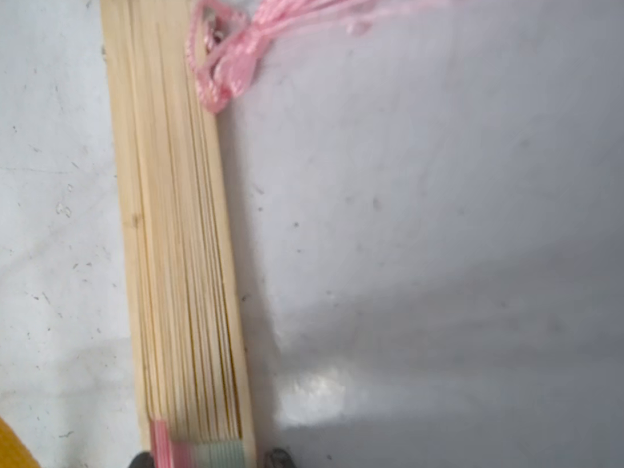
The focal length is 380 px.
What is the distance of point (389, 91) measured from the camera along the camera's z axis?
0.073 metres

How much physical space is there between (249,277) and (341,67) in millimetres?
45

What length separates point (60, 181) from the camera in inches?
4.46

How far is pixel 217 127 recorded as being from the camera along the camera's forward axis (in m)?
0.087

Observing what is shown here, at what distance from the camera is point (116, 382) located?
0.378 feet

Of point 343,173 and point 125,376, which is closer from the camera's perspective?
point 343,173

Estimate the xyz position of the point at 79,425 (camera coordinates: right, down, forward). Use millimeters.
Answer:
(-88, 69, 128)

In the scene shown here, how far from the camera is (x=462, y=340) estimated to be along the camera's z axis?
7.5 centimetres

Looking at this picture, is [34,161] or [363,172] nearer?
[363,172]

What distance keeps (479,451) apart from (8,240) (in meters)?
0.164

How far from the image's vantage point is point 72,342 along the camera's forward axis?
0.403 ft

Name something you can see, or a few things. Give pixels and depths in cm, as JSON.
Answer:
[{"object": "pink-and-green fan", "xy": [182, 236], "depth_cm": 8.6}]

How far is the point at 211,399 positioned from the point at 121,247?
0.051 m

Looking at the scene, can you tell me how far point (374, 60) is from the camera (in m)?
0.073

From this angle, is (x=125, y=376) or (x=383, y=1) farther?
(x=125, y=376)

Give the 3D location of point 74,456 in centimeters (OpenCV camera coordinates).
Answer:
(-9.3, 8.3, 13.1)

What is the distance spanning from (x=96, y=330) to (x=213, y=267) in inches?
2.49

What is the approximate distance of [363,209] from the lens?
0.078m
